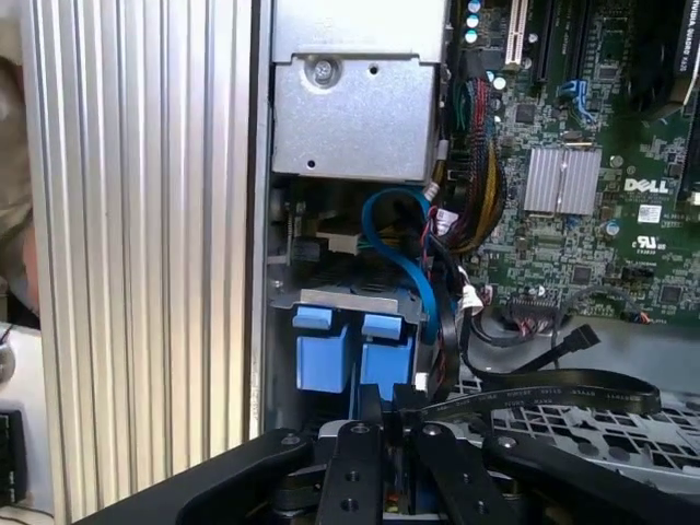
* **depth reading for the point at x=377, y=152:** 0.168m
* **the point at x=610, y=298–the point at x=377, y=152 distance:** 0.222m
* **the point at x=346, y=342 depth estimate:** 0.200m
* **distance from the point at x=633, y=447 to the point at x=593, y=436:** 0.021m
